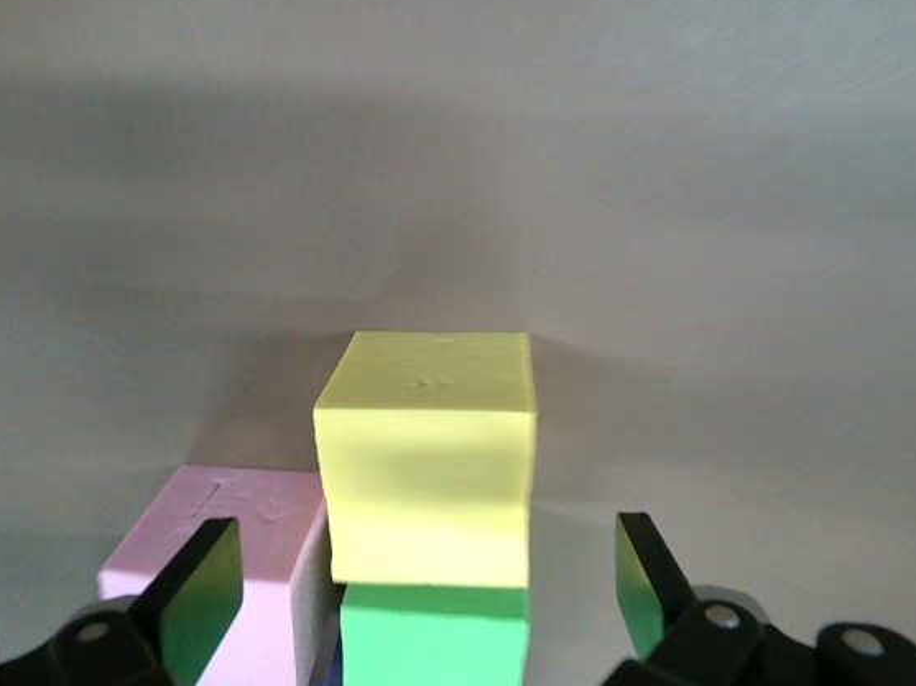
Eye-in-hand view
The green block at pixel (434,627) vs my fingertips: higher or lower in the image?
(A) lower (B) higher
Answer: A
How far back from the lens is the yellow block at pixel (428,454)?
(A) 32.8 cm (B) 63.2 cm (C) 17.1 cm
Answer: C
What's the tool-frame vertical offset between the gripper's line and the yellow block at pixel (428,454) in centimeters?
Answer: up by 1.6 cm
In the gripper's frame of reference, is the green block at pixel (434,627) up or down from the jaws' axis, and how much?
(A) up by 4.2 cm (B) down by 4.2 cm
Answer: B
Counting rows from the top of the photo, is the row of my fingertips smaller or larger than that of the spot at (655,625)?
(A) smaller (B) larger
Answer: A
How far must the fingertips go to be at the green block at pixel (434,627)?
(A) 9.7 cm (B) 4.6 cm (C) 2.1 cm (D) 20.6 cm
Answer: B
